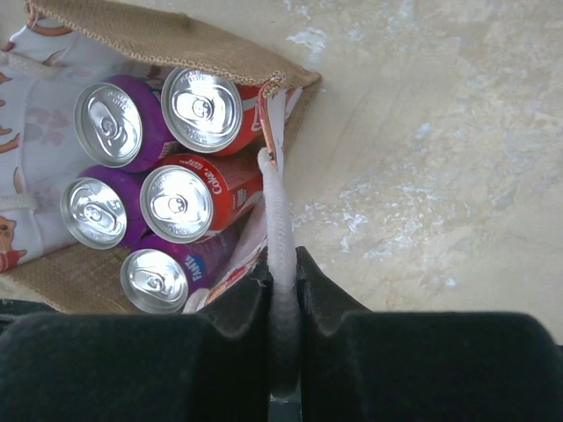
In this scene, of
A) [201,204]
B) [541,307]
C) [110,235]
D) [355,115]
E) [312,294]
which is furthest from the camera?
[541,307]

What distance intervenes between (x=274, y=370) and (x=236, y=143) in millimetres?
154

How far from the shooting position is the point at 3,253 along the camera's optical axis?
0.232 metres

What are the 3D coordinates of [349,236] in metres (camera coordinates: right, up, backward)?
(0.061, -0.021, -0.340)

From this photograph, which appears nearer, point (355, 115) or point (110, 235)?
point (110, 235)

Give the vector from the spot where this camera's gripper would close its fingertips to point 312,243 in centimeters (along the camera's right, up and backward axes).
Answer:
(2.7, -1.2, -19.9)

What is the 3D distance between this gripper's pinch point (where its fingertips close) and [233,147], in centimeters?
10.1

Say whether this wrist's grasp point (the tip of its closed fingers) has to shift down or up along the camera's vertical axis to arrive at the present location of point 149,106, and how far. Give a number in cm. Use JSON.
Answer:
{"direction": "up", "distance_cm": 8.5}

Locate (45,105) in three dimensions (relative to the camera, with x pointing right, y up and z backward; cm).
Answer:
(-15.6, 7.1, -22.0)

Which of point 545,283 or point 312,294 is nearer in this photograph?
point 312,294

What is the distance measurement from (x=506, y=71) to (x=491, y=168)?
7.9cm

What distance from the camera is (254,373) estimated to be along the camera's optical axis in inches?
2.75

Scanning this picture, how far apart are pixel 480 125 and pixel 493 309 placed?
179 mm

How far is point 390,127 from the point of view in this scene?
305 millimetres

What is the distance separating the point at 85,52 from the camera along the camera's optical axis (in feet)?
0.681

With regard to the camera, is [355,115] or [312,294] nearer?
[312,294]

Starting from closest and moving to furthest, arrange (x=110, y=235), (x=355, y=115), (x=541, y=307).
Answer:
(x=110, y=235), (x=355, y=115), (x=541, y=307)

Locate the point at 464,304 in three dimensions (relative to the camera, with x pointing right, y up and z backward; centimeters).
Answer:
(17.6, -8.8, -34.0)

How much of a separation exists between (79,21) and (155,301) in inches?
7.20

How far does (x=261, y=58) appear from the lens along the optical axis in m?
0.243

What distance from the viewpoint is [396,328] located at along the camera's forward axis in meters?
0.034

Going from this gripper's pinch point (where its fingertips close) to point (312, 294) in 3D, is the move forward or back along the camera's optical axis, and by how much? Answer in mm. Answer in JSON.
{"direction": "back", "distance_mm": 58}

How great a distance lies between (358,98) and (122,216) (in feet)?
0.705

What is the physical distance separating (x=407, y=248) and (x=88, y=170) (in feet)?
0.922

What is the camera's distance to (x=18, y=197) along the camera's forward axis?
232 mm

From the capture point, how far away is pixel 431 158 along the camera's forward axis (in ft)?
1.005

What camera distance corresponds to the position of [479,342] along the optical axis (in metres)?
0.033
